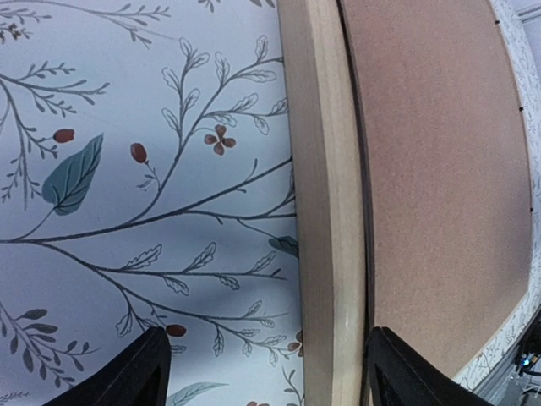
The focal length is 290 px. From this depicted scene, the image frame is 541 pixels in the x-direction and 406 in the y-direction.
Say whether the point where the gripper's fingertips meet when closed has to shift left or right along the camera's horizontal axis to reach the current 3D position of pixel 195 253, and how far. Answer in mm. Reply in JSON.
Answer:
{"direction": "left", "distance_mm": 29}

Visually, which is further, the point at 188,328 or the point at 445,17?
the point at 445,17

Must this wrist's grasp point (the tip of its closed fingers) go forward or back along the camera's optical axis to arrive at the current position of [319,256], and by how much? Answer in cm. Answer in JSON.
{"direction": "forward", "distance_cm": 2.0}

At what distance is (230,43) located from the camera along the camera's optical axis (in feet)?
0.38

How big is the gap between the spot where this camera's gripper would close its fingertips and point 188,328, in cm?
3.6

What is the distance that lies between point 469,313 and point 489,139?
0.14 m

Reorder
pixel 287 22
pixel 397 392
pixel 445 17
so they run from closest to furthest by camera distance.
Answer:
pixel 397 392, pixel 287 22, pixel 445 17

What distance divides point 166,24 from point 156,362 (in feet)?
0.43

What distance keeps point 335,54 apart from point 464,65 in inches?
5.71

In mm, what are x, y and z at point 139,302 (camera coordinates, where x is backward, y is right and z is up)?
(-99, -50, -40)

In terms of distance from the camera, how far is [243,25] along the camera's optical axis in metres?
0.12

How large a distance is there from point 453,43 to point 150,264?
243 millimetres

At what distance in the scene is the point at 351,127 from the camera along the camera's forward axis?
0.362 ft

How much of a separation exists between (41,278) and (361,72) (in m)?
0.16

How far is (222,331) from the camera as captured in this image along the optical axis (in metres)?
0.11

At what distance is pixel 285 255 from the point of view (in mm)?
126

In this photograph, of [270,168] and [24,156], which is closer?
[24,156]

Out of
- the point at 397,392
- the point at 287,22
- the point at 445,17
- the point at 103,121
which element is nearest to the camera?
the point at 397,392

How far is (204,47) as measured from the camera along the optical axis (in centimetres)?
11.1

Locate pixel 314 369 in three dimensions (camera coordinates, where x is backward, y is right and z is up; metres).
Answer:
(-0.120, 0.022, -0.081)

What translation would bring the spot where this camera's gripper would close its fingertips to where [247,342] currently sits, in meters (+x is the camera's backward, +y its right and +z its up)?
(-0.024, -0.010, -0.012)

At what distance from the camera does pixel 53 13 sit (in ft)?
0.27

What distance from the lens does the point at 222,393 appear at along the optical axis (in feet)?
0.37

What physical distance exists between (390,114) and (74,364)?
18.1cm

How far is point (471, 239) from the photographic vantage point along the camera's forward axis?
0.546ft

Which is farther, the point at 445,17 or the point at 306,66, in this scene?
the point at 445,17

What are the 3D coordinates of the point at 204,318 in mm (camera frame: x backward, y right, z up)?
(-110, -26, -49)
